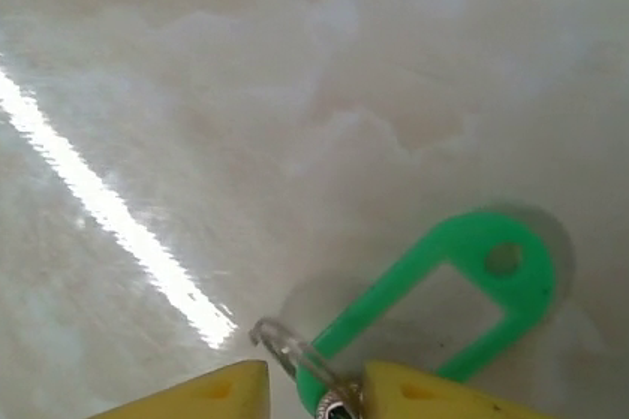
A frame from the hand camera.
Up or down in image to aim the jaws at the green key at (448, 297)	up
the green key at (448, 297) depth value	4 inches
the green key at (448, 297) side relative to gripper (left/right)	right
